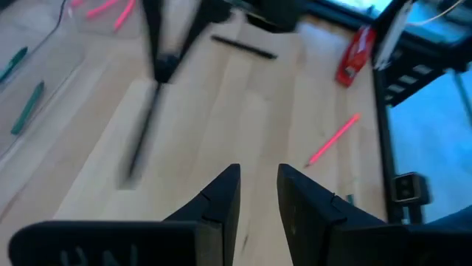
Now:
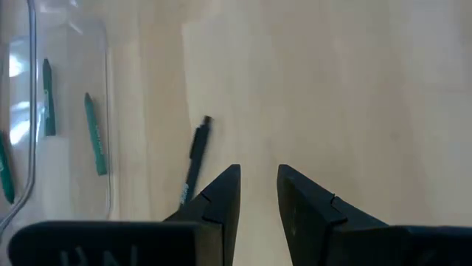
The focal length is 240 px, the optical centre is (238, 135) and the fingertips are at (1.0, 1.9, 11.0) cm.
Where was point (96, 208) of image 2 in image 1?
out of view
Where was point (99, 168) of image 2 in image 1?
[15, 129]
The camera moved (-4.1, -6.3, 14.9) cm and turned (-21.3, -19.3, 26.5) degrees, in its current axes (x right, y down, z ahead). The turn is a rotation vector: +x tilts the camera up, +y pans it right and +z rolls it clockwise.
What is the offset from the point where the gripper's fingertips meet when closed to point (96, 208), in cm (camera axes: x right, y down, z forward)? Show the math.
Match in image 1: out of view, so can't triangulate
Depth ≈ 24.3 cm
Right of the camera ≈ -14.5 cm
Down from the camera ≈ 7.5 cm
Offset = (right, down, depth) - fingertips = (-14.5, 7.5, 24.3) - (1.0, 1.9, 11.0) = (-15.5, 5.6, 13.3) cm
Between the fingers? no
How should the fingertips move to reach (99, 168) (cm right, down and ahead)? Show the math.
Match in image 1: (15, 129)
Lens distortion: small
Corrected for the turn = (15, 129) rotated by (21.3, 19.3, -26.5) degrees = (128, 116)
Disparity in y = 116 - 168 = -52 px
Pixels from centre = 116 - 135 = -19 px
Depth = (focal length × move down - pixels from centre × move ahead) / disparity = (240 × (-6.3) - (-19) × 14.9) / (-52) = (-1512 - (-283.1)) / (-52) = -1228.9 / (-52) = 23.6 cm
Right of the camera = (x - centre x) × depth / focal length = (99 - 238) × 23.6 / 240 = -13.7 cm
Down from the camera = (y - centre y) × depth / focal length = (168 - 135) × 23.6 / 240 = 3.2 cm
Offset = (right, down, depth) - fingertips = (-13.7, 3.2, 23.6) - (1.0, 1.9, 11.0) = (-14.7, 1.3, 12.6) cm
Between the fingers? no
